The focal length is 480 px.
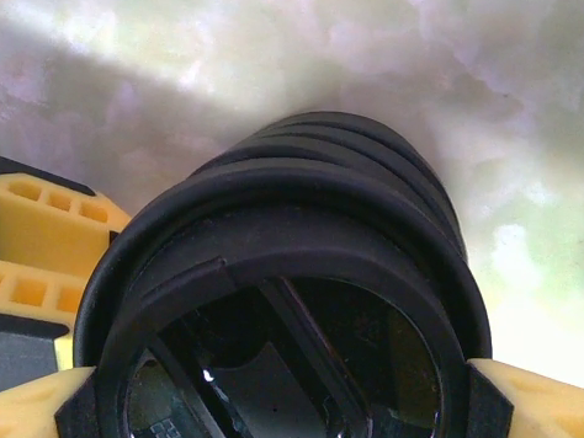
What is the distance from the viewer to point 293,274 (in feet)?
0.259

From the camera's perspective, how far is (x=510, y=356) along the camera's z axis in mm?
194

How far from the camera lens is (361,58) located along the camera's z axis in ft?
0.547

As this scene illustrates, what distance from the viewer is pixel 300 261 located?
79 millimetres

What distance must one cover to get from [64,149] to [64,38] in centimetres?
4.3

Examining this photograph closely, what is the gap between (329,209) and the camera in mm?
93

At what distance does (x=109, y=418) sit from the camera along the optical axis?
8.8 centimetres

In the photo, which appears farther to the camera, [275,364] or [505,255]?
[505,255]

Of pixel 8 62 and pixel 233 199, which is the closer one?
pixel 233 199

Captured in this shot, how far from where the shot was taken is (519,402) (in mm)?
75

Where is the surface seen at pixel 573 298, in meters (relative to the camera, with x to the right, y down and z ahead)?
(0.105, 0.030, 0.183)

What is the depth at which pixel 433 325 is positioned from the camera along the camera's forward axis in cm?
8.5

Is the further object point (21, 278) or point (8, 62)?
point (8, 62)

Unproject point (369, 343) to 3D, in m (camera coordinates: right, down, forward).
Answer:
(0.014, 0.022, 0.087)

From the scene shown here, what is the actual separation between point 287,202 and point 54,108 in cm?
13.9

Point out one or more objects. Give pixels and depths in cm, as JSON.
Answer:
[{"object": "top lid", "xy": [282, 398], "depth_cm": 8.9}]

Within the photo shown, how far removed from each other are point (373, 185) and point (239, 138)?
0.099m

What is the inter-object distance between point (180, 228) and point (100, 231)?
82 mm
